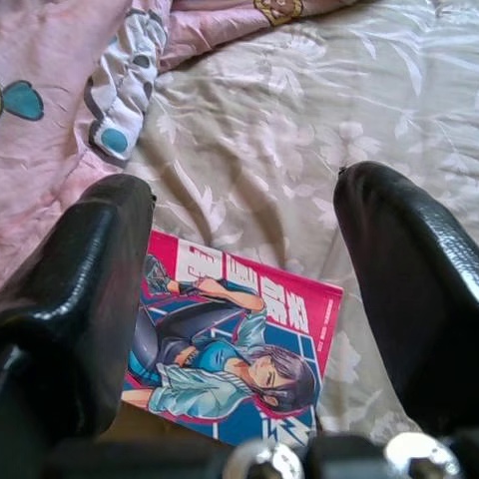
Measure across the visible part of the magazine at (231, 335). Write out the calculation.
Physical size ≈ 14.9 cm
Edges: (204, 433), (253, 261)
Apparent size = √((253 - 204)² + (433 - 261)²) = 179 px
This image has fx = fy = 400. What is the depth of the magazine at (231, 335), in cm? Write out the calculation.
Distance = focal length · physical size / apparent size = 400 · 14.9 / 179 = 33.3 cm
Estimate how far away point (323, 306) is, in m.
0.35
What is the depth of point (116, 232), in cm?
6.8
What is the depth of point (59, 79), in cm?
45.1
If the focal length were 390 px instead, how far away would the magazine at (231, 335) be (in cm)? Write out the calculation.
Distance = focal length · physical size / apparent size = 390 · 14.9 / 179 = 32.5 cm
